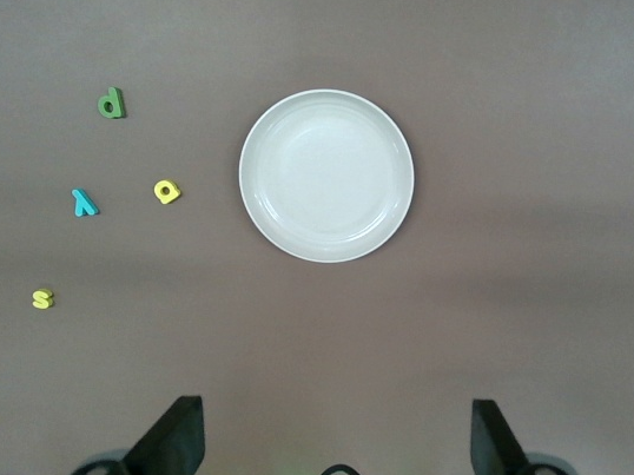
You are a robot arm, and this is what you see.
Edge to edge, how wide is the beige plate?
19.9 cm
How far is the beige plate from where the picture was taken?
53.7 cm
